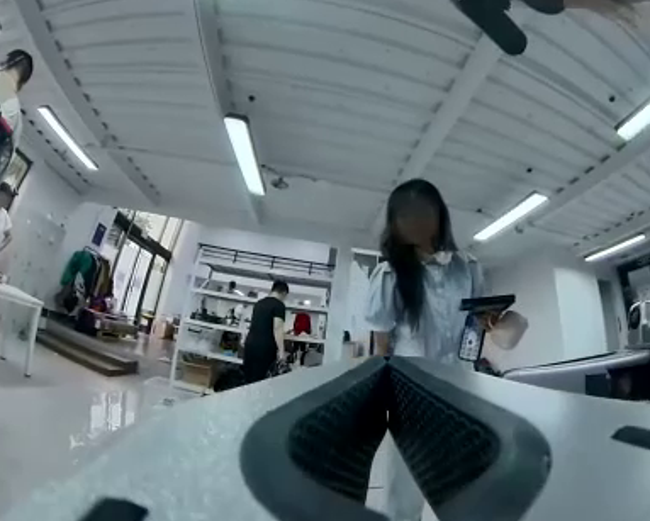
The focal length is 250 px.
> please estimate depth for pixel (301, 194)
about 3.66 m
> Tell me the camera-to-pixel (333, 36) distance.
about 1.45 m
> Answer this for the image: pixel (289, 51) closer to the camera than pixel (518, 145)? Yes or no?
yes
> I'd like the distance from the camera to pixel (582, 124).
about 1.42 m
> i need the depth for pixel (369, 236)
about 4.44 m
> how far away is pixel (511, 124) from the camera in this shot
about 1.73 m
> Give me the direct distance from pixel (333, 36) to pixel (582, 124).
about 2.39 m
